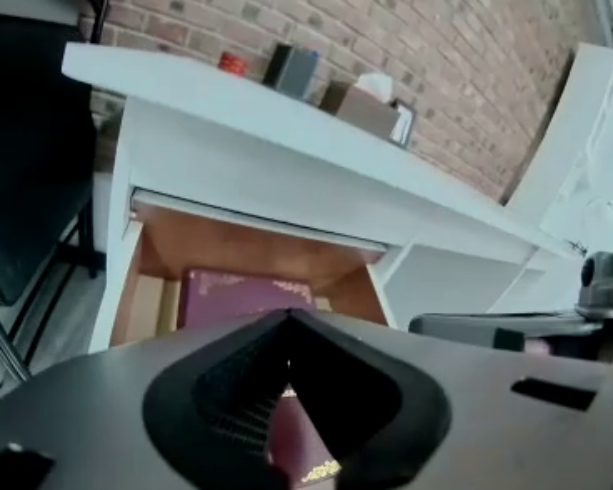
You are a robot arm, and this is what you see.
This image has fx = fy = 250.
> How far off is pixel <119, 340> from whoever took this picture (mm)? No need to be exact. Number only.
181
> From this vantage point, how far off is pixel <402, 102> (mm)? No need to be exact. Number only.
729
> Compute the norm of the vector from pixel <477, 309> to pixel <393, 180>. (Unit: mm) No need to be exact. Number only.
647
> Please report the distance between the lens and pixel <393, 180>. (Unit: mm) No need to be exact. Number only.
153
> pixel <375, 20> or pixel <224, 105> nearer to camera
pixel <224, 105>
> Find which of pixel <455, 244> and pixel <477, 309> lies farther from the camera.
pixel <477, 309>
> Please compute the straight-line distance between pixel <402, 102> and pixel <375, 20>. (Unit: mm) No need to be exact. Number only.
283
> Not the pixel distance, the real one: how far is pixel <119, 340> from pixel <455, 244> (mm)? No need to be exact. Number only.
422
